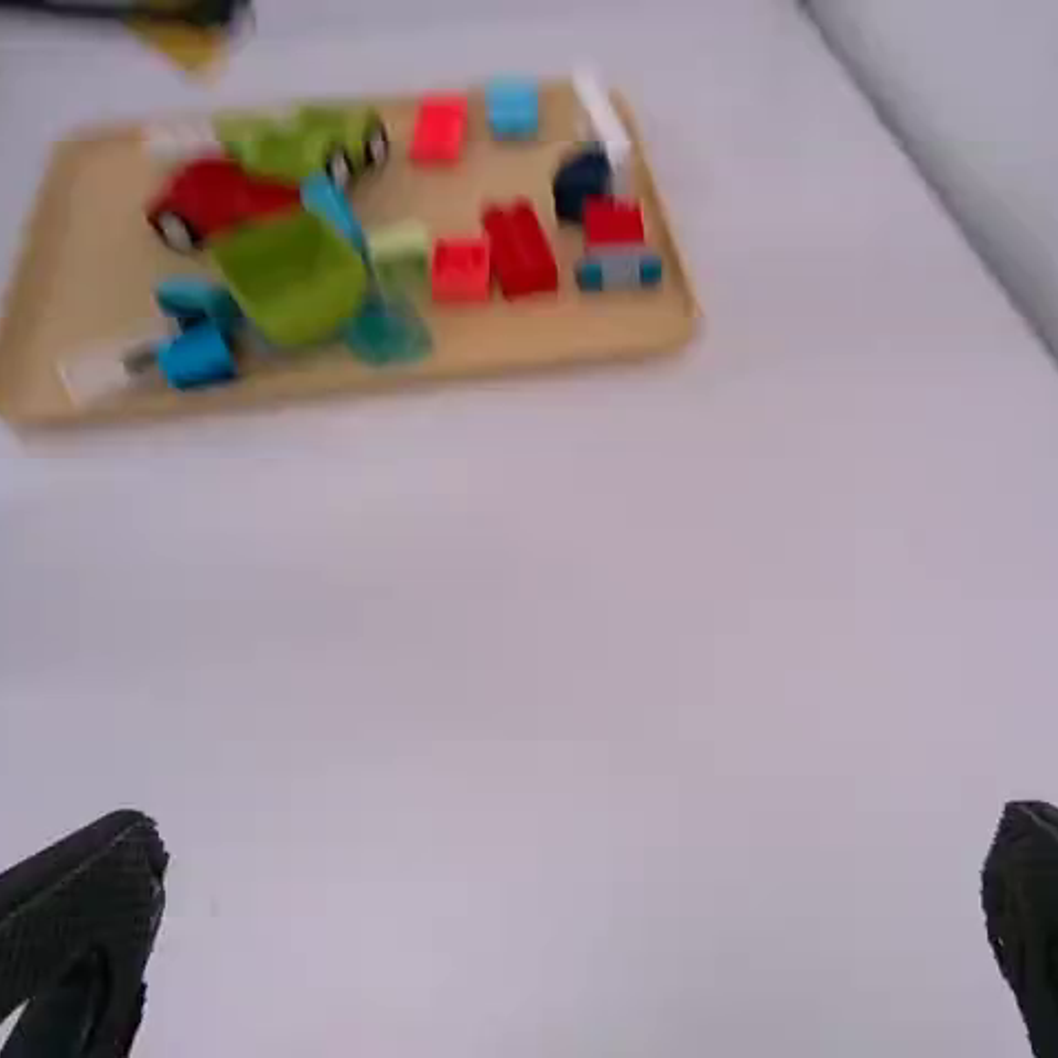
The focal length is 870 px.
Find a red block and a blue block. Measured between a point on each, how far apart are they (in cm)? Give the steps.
Red block: at (521, 252), depth ≈ 48.1 cm
Blue block: at (512, 104), depth ≈ 57.1 cm
Offset across the image ≈ 13.0 cm
Depth offset = 57.1 - 48.1 = 9.0 cm
Total distance = √(offset across the image² + depth offset²) = √(13.0² + 9.0²) = 15.8 cm
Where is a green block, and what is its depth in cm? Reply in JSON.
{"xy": [294, 278], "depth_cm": 46.9}
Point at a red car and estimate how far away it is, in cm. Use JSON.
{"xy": [223, 203], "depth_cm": 50.0}
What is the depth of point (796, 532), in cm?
40.3
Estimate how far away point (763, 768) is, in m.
0.340
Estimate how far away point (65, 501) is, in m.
0.413
